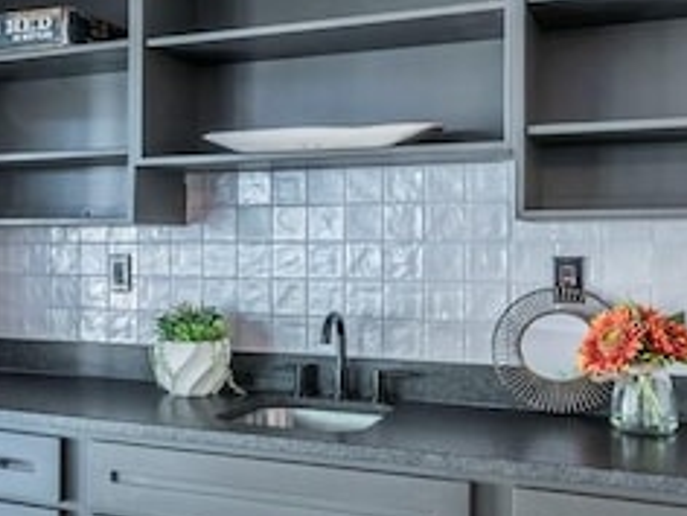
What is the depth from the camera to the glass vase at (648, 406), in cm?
212.7
